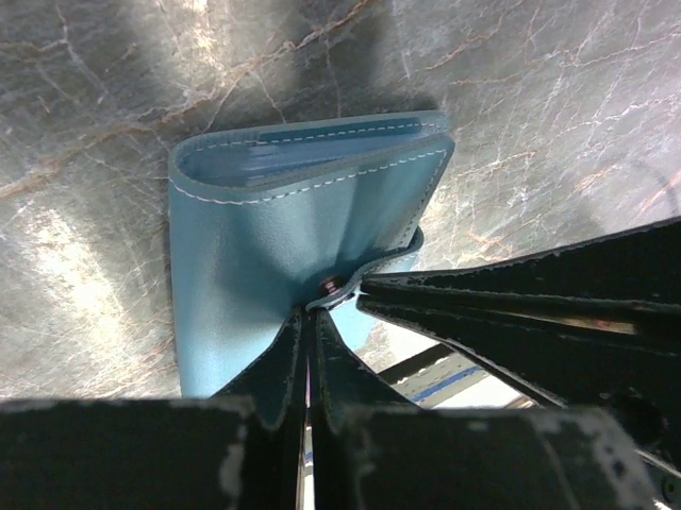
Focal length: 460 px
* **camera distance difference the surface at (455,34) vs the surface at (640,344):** 3.2 centimeters.
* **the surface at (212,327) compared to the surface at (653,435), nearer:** The surface at (653,435).
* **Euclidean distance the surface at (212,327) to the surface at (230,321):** 0.6 centimeters.
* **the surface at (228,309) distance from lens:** 13.0 centimeters.
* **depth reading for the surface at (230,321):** 13.4 centimeters.
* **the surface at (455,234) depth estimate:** 19.6 centimeters.
